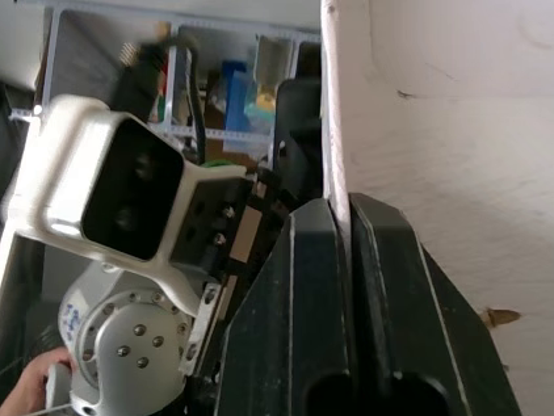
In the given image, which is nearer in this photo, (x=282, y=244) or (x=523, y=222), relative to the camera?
(x=282, y=244)

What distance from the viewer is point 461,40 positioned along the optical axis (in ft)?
0.471

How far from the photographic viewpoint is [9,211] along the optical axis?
0.500ft

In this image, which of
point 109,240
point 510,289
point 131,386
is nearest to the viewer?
point 510,289

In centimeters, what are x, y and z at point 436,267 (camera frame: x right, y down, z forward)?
(2.2, 0.8, 7.2)

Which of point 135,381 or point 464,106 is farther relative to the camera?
point 135,381

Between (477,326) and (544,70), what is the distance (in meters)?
0.103

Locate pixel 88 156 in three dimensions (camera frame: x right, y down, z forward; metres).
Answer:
(-0.056, -0.015, 0.156)

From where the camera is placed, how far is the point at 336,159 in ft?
0.308

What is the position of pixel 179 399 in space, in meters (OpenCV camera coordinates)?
(-0.050, 0.098, 0.272)

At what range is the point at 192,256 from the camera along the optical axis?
188 millimetres

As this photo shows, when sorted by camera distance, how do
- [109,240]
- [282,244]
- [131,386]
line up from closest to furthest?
1. [282,244]
2. [109,240]
3. [131,386]

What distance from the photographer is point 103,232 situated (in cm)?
16.1

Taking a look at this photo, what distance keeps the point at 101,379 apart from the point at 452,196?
0.192m

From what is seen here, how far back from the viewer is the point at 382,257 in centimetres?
7.1

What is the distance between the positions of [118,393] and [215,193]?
0.125 m

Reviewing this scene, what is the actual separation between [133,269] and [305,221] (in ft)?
0.374

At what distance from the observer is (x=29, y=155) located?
157 mm

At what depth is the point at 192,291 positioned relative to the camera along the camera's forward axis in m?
0.198

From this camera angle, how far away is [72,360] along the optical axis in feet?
0.809

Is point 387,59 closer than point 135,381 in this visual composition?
Yes

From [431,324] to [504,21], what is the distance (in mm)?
115

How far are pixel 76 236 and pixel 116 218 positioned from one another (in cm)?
1.4
